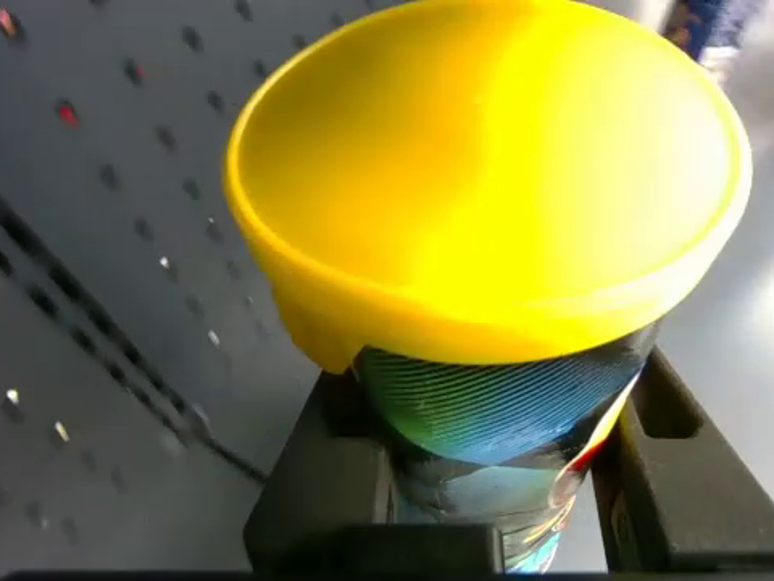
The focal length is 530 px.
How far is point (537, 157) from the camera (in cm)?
6.4
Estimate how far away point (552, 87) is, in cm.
7.1
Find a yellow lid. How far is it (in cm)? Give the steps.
Pixel: (487, 171)
Opposite edges: (228, 192), (748, 168)
Span in the image = sqrt((748 - 228)**2 + (192 - 168)**2) = 521 px
True span ~ 6.2 cm
Depth = focal length * true span / span in the image = 530 * 6.2 / 521 = 6.3 cm
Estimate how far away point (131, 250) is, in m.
0.207
